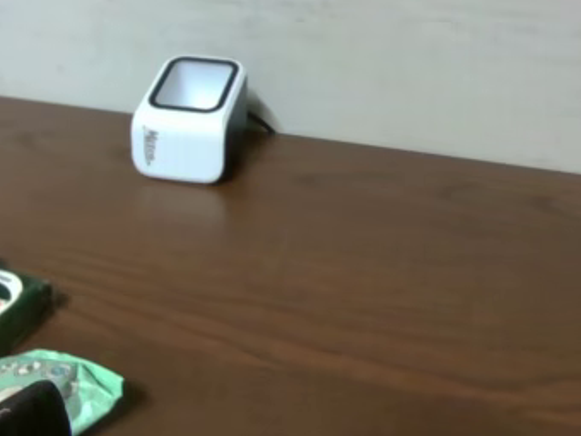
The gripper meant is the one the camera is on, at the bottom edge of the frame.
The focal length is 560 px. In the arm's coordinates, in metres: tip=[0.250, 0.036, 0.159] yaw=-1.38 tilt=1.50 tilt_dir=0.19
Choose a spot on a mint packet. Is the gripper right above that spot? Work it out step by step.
Mint packet: pixel (89, 383)
Where the gripper would land: below the image
Error right in the image: about -0.117 m
Error up in the image: about 0.137 m
Image right, in the arm's axes = (cos(yaw), sin(yaw)) = (cos(-1.38), sin(-1.38)) = (0.190, -0.982)
Image up, in the arm's axes = (-sin(yaw), cos(yaw)) = (0.982, 0.190)
Move = error right * image right + error up * image up = -0.117 * (0.190, -0.982) + 0.137 * (0.982, 0.190) = (0.112, 0.141) m
New position = tip + move = (0.250, 0.036) + (0.112, 0.141) = (0.362, 0.177) m
Distance to move = sqrt(0.112^2 + 0.141^2) = 0.180 m
Lined up (within 0.02 m)? 0.180 >= 0.02, so no
